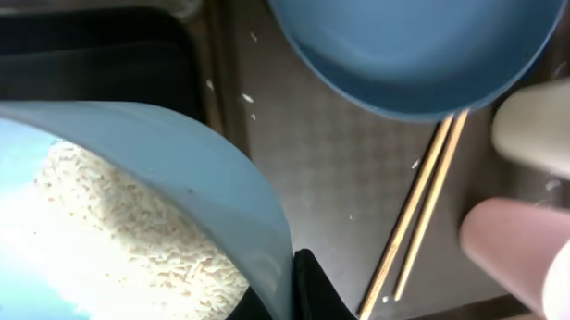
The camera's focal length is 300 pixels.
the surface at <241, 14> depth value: 7.8 inches.
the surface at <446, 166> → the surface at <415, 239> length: 2.6 inches.
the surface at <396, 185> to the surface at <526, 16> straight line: 5.7 inches.
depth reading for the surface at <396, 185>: 9.5 inches.
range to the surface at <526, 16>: 7.8 inches.
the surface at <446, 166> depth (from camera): 9.5 inches.
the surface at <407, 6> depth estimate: 8.5 inches.
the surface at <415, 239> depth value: 9.9 inches.
